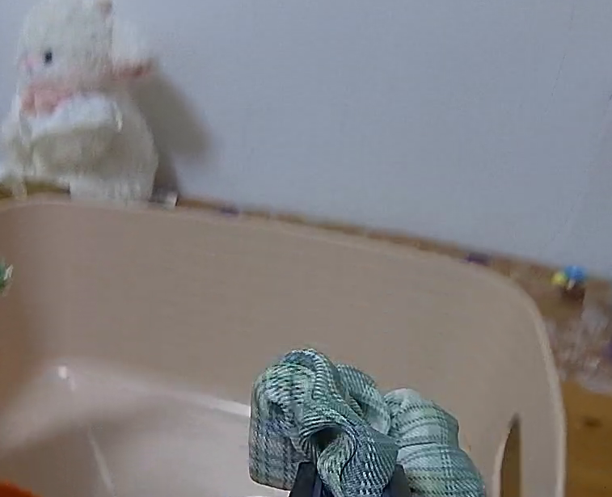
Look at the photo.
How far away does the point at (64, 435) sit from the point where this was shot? Approx. 31.6 centimetres
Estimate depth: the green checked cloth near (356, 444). Approx. 12.5 centimetres
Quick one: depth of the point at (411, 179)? Approx. 57.4 centimetres
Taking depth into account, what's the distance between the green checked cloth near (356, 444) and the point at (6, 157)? Approx. 51.9 centimetres
